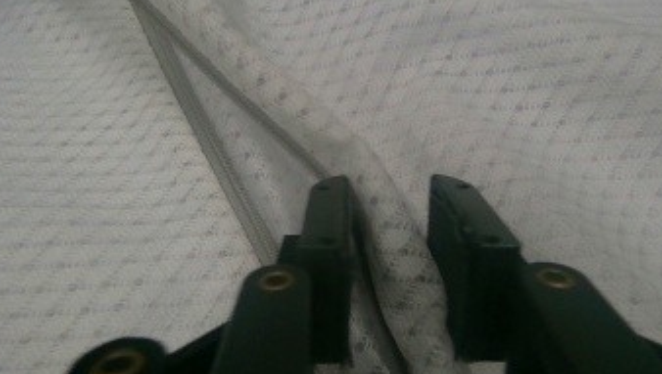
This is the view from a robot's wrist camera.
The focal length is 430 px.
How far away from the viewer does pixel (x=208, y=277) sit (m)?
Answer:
0.121m
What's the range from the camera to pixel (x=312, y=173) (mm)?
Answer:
128mm
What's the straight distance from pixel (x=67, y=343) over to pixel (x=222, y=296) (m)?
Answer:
0.065m
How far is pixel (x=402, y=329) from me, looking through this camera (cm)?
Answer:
8.7cm
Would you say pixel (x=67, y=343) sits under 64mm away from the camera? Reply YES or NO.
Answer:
NO
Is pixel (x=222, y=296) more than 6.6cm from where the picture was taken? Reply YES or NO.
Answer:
YES
